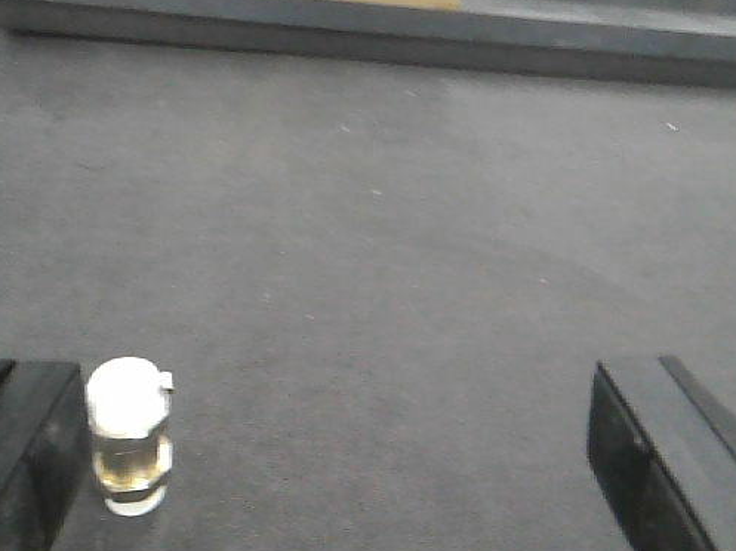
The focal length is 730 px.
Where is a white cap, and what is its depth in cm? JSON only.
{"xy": [128, 391], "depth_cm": 37.8}
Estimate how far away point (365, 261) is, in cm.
61.2
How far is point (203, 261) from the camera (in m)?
0.586
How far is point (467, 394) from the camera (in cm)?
50.9
